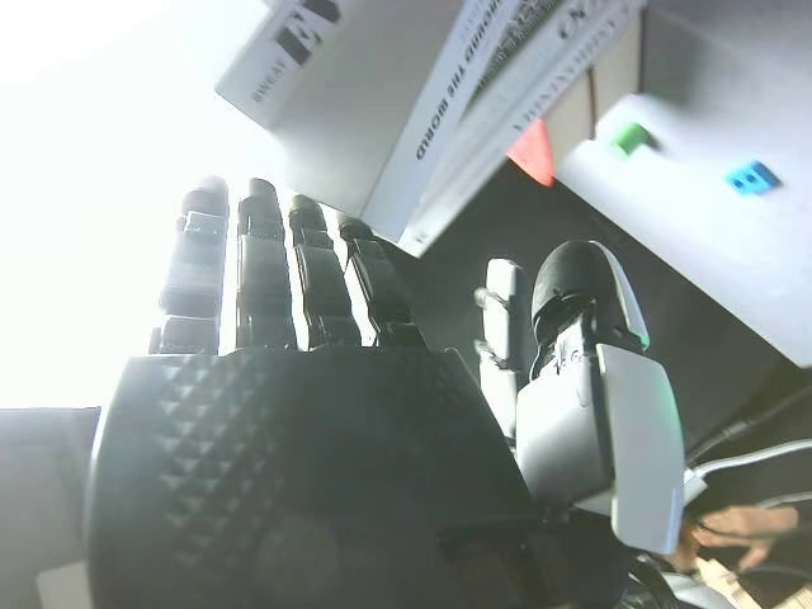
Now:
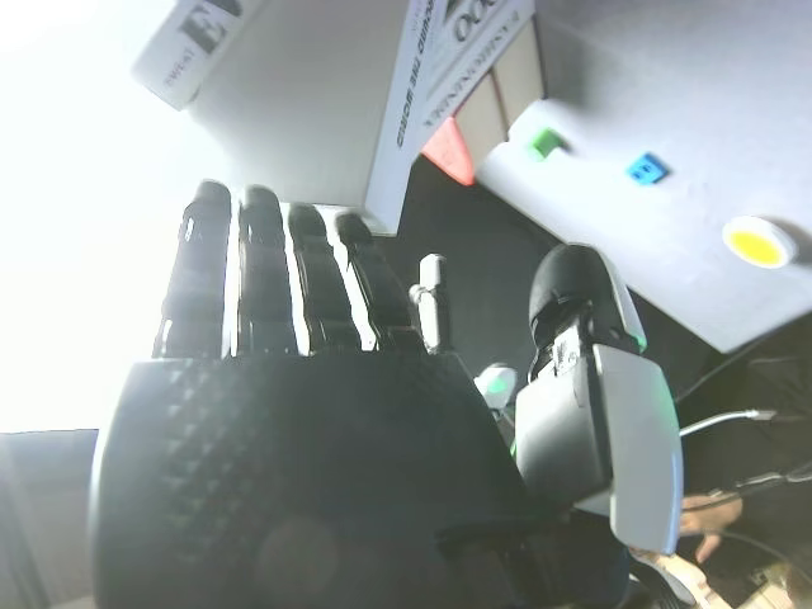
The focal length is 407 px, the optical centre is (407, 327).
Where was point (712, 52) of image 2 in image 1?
out of view
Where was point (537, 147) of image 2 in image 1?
[621, 144]
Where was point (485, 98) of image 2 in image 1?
[579, 97]
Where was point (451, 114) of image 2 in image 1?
[540, 116]
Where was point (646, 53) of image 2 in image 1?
[779, 57]
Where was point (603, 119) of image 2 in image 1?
[705, 119]
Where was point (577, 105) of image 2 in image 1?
[677, 103]
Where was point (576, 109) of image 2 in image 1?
[674, 106]
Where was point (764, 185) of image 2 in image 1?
out of view
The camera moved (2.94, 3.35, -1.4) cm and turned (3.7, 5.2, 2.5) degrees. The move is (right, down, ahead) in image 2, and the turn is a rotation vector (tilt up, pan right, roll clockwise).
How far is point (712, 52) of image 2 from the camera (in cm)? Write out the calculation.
In image 1: out of view, so can't triangulate
Depth by eye ≈ 23.2 cm
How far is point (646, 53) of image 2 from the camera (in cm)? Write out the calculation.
In image 1: (779, 57)
Lens distortion: too large to triangulate
Depth by eye ≈ 26.7 cm
